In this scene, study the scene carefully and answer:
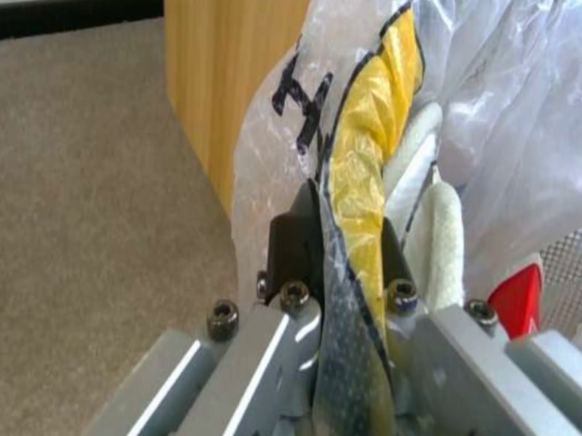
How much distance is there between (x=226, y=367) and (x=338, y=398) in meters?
0.04

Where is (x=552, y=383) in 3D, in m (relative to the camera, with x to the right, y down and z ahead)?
(0.057, 0.027, 0.077)

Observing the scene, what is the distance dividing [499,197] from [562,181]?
0.106 feet

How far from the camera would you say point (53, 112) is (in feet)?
2.07

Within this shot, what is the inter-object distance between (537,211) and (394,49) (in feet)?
0.45

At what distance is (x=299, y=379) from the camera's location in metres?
0.10

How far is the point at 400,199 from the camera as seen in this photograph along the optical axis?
15.8 centimetres

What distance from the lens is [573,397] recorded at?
73mm

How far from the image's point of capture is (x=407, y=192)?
160mm

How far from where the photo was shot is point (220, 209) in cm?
61.0

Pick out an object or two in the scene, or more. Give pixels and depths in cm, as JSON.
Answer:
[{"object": "bin", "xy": [528, 91], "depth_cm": 17.5}]

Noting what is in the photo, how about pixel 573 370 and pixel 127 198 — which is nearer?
pixel 573 370

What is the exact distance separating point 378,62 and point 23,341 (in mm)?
486

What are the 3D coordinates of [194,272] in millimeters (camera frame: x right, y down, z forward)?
(-143, 61, 533)

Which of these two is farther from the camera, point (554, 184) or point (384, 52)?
point (554, 184)

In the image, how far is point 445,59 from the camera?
157 mm

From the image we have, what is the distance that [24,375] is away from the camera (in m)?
0.41

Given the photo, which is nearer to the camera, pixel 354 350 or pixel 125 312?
pixel 354 350
